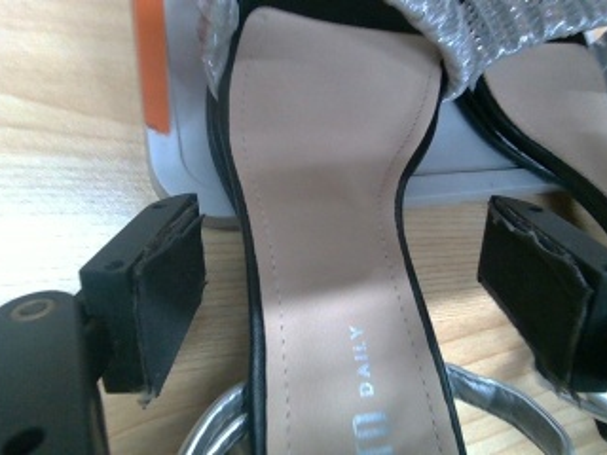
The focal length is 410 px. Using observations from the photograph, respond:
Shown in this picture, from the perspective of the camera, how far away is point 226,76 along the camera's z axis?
11.9 centimetres

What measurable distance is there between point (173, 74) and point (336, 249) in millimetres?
85

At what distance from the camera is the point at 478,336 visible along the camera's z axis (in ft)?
0.54

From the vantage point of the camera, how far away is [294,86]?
0.416 feet

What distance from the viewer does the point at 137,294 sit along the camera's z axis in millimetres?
72

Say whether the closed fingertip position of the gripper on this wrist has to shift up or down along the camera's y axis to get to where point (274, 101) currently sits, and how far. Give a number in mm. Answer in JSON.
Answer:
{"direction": "up", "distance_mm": 33}

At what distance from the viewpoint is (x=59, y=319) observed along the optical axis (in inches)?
2.68

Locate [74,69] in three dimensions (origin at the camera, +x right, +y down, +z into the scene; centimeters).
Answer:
(-7.6, -5.3, 13.9)

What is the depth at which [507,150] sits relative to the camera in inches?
6.91

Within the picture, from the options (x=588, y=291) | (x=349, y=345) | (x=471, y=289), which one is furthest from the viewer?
(x=471, y=289)

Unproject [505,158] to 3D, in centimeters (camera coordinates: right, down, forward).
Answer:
(9.1, -3.1, 18.2)

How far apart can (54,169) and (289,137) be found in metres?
0.07

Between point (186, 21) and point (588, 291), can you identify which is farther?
point (186, 21)

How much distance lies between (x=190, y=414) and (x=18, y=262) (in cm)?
6.7

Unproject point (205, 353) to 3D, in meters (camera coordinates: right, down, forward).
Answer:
(-0.031, 0.040, 0.130)

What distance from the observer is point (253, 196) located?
105 millimetres

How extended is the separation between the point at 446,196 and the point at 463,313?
49 mm

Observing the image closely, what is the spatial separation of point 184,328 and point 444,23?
0.13 metres

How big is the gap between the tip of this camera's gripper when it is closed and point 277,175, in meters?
0.02

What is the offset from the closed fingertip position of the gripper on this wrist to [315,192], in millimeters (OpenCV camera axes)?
(-5, -5, 3)

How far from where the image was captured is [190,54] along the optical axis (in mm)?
144

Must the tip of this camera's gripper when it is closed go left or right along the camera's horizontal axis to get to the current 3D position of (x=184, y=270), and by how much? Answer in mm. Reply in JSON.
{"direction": "left", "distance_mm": 34}

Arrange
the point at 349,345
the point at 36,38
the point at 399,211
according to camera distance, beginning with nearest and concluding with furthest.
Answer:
the point at 349,345, the point at 399,211, the point at 36,38

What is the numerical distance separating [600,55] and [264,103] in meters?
0.18

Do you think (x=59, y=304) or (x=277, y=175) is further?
(x=277, y=175)

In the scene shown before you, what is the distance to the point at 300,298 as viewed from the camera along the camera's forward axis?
95 mm

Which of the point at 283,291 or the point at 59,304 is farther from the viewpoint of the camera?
the point at 283,291
